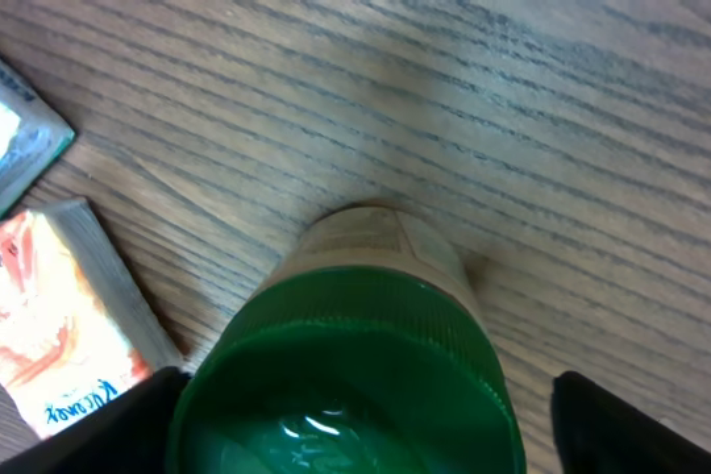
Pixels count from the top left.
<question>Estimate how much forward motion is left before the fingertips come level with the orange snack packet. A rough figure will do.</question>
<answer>4 centimetres.</answer>
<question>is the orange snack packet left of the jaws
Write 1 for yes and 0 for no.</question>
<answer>1</answer>
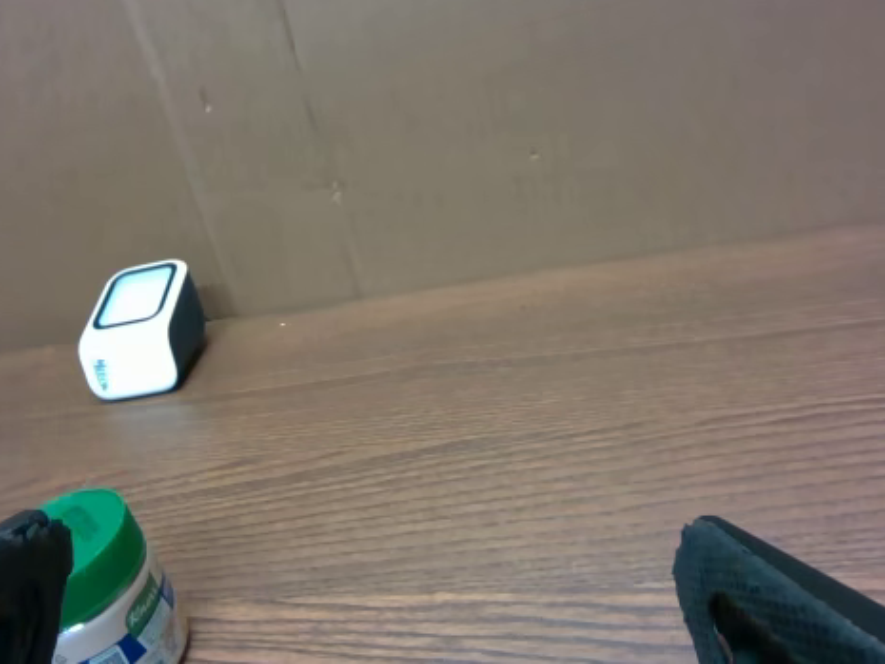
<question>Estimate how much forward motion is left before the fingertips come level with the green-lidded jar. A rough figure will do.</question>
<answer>11 centimetres.</answer>
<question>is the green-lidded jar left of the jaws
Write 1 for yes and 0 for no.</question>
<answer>1</answer>
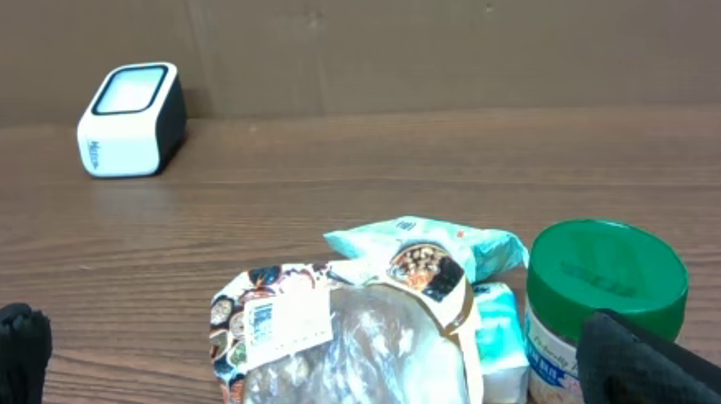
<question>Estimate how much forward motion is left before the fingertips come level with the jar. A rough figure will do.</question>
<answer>12 centimetres.</answer>
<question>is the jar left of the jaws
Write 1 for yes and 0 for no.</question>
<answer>0</answer>
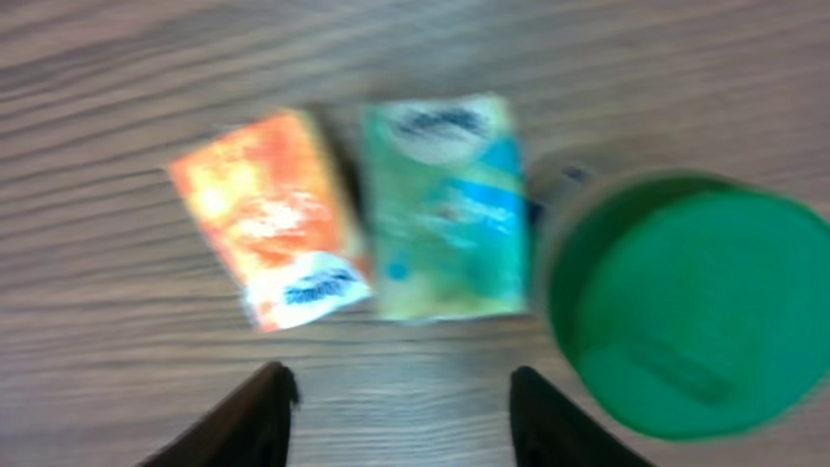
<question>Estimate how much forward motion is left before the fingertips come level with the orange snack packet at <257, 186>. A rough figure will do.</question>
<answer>7 centimetres.</answer>
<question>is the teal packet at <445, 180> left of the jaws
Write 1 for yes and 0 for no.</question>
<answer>0</answer>
